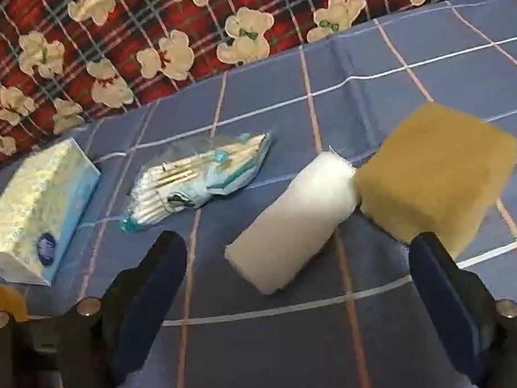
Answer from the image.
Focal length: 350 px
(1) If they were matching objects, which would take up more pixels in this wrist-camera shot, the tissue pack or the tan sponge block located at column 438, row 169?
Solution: the tan sponge block
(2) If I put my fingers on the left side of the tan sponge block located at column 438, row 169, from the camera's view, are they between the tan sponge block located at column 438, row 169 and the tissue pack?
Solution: yes
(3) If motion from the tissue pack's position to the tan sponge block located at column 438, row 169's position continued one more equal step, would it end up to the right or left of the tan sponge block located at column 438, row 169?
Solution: right
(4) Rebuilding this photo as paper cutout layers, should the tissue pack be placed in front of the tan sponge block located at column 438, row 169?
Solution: no
